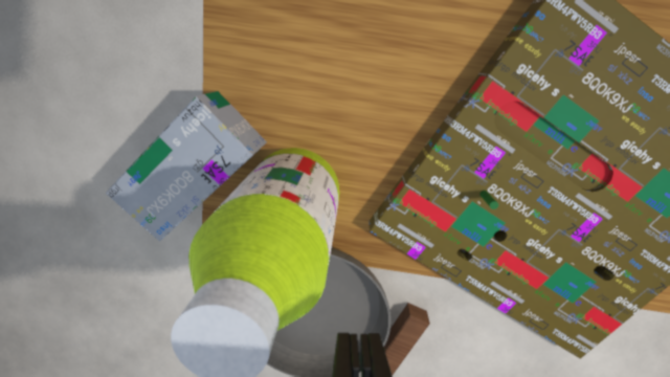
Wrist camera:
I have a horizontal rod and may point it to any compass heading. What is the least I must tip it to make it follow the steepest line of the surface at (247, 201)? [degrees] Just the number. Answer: 90
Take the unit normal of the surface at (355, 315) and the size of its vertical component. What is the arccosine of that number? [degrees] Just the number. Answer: 0
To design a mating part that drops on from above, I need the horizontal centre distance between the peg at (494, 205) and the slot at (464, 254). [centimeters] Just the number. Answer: 4.1
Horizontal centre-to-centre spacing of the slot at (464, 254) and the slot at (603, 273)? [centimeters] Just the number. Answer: 8.5
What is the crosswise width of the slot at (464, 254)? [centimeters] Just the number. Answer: 0.6
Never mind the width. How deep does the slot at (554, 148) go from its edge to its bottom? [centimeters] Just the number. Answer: 0.4
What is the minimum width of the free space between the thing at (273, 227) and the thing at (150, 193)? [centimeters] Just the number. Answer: 0.6
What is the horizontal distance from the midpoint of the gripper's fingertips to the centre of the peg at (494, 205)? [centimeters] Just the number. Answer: 7.3
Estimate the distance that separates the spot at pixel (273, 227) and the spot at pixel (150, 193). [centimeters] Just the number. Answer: 11.1
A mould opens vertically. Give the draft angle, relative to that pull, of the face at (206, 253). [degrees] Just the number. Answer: 30
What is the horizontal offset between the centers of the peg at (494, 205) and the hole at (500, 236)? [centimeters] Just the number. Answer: 3.0
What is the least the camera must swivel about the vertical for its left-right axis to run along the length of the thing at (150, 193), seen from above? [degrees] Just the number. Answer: 42
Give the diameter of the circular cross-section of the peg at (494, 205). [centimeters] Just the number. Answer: 0.5
